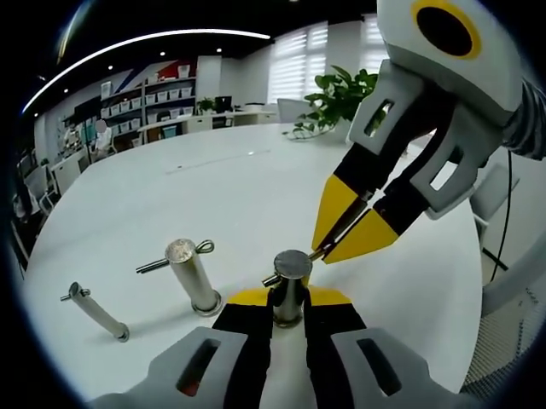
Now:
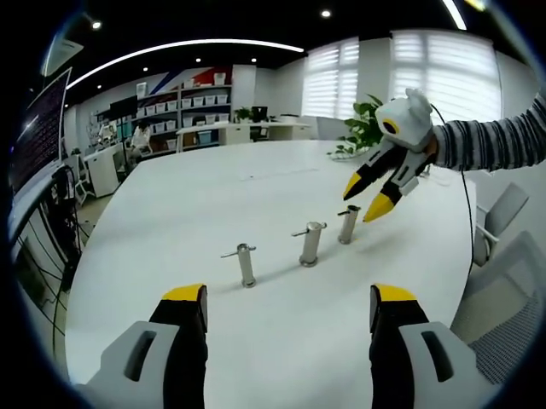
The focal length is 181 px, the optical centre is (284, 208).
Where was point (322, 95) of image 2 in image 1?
[289, 81]
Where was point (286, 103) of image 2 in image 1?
[251, 92]
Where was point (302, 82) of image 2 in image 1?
[268, 69]
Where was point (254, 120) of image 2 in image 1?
[218, 111]
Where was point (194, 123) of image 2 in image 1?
[158, 120]
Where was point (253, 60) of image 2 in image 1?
[219, 50]
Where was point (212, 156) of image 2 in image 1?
[154, 149]
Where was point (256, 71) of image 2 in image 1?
[221, 61]
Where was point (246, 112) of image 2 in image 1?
[208, 102]
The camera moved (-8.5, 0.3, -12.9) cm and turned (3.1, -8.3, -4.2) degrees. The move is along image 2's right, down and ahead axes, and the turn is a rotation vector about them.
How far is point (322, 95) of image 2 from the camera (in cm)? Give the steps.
Same point in image 1: (289, 81)
Lens distortion: too large to triangulate
Depth ~ 326.5 cm
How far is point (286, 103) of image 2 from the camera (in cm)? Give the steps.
Same point in image 1: (251, 92)
Lens distortion: too large to triangulate
Depth ~ 442.6 cm
